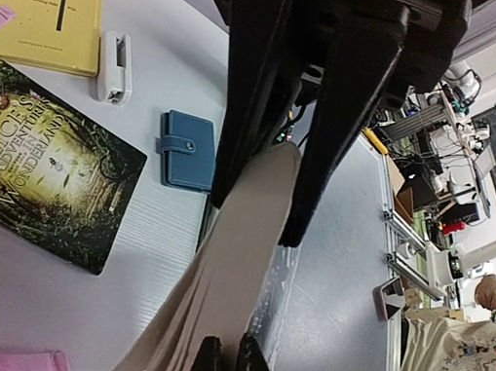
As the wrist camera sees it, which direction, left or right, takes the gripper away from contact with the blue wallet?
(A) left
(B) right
B
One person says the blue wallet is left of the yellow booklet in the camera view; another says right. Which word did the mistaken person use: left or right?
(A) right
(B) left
B
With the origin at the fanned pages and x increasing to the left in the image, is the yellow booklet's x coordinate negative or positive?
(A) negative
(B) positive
B
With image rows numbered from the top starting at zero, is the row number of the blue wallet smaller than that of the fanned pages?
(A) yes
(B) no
A
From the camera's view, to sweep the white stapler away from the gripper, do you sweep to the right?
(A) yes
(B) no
B
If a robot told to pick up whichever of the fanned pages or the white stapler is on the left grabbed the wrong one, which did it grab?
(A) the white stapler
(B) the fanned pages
B
